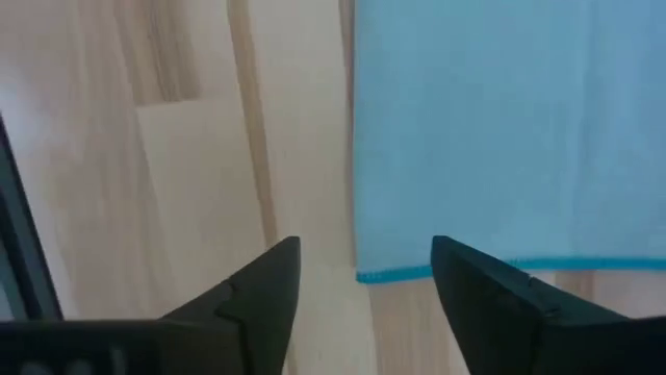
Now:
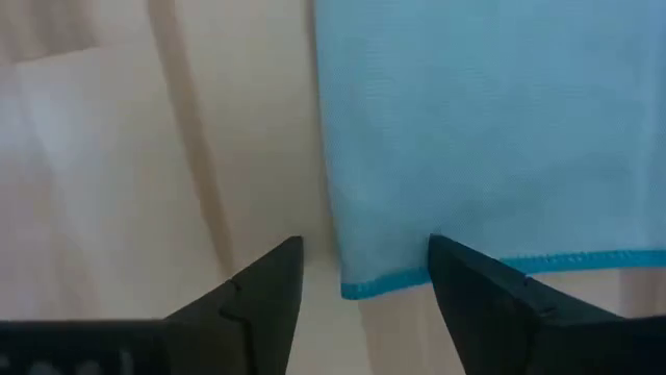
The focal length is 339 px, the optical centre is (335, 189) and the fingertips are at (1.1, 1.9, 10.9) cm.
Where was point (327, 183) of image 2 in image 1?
[352, 198]
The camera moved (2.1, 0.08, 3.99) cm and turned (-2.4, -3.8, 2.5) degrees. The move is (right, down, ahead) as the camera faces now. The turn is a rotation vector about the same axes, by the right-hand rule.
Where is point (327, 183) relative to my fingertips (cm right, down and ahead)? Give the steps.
Same point in image 1: (352, 198)
Lens distortion: small
Corrected for the turn = (352, 198) rotated by (2.4, 3.8, -2.5) degrees = (375, 183)
Disparity in x = 375 − 327 = 48 px
Pixels from centre = 375 − 335 = 40 px
Depth = (focal length × move right − pixels from centre × move ahead) ÷ disparity = (339 × 2.1 − 40 × 3.99) ÷ 48 = (711.9 − 159.6) ÷ 48 = 552.3 ÷ 48 = 11.5 cm
Right of the camera = (x − centre x) × depth ÷ focal length = (327 − 335) × 11.5 ÷ 339 = -0.3 cm
Down from the camera = (y − centre y) × depth ÷ focal length = (183 − 189) × 11.5 ÷ 339 = -0.2 cm
From the fingertips = (right, down, depth) − fingertips = (-0.3, -0.2, 11.5) − (1.1, 1.9, 10.9) = (-1.4, -2.1, 0.6) cm
If I closed now, would that point be between the fingertips? maybe
